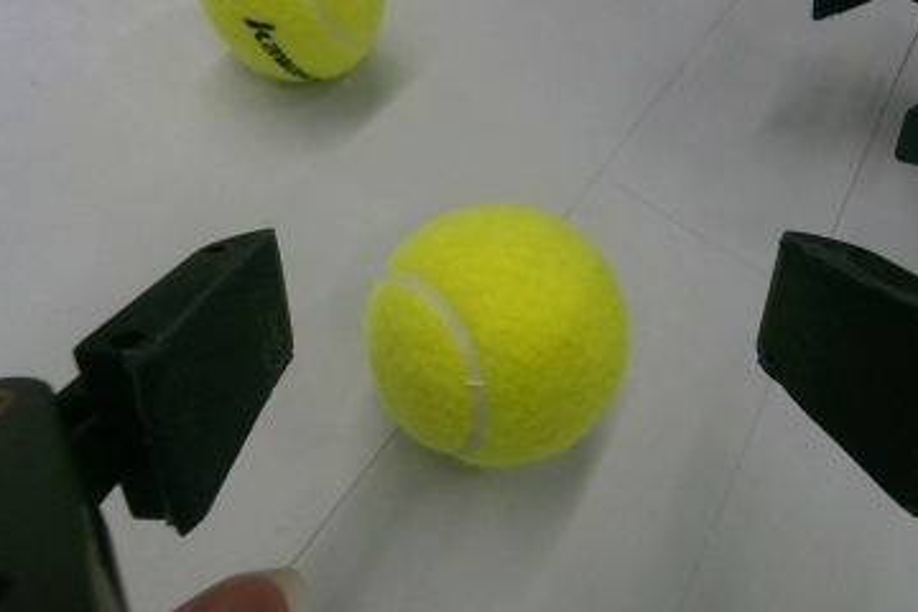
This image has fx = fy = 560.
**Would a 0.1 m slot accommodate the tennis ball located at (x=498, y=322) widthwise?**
Yes.

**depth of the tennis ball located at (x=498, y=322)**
Its depth is about 11.4 cm.

